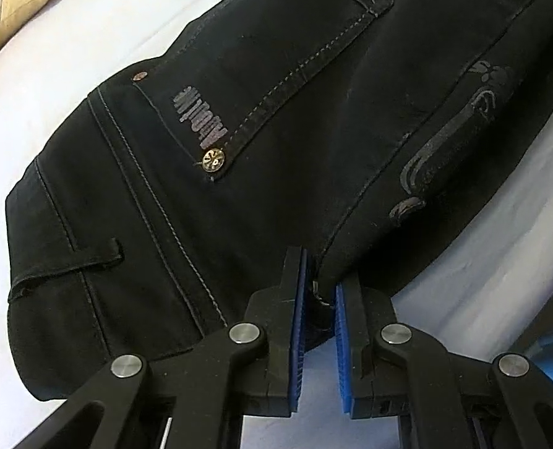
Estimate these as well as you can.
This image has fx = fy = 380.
Give me the range from the camera to the black pants at pixel (305, 85). [cm] Return JSON.
Answer: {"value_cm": 15.4}
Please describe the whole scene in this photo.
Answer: A black denim garment with visible stitching and a decorative metal button lies bunched up on a pale surface. Two black gripper fingers with blue inner edges and round silver-coloured screws reach in from the bottom, right at the fabric. There is a dark area with a bit of blue at the lower right.
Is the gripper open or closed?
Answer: Slightly open
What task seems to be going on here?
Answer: Handling or folding clothing
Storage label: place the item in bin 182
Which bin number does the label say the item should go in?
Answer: The label says it should go in bin 182.
